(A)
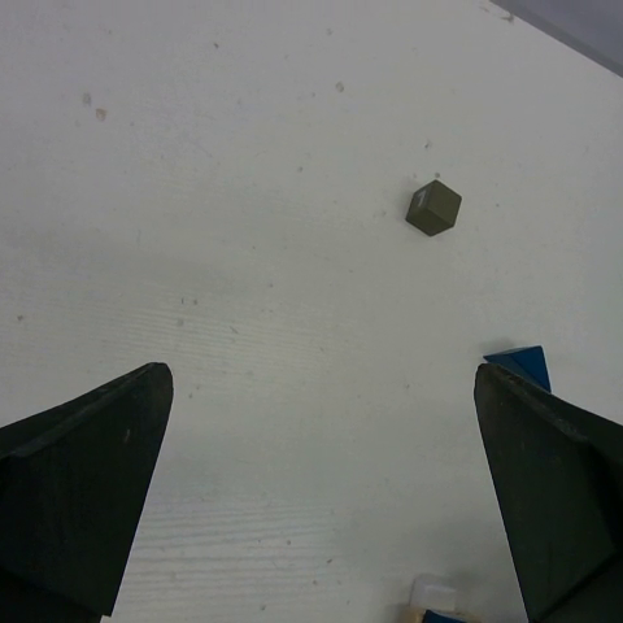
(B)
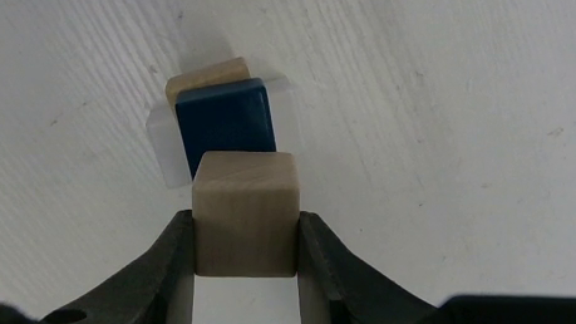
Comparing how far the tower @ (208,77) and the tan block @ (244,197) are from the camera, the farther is the tower.
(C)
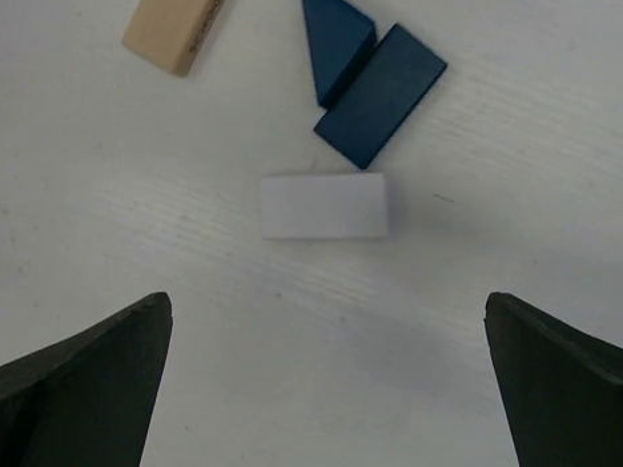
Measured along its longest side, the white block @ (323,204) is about 6.3 cm.
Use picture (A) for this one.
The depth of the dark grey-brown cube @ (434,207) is 39.4 cm.
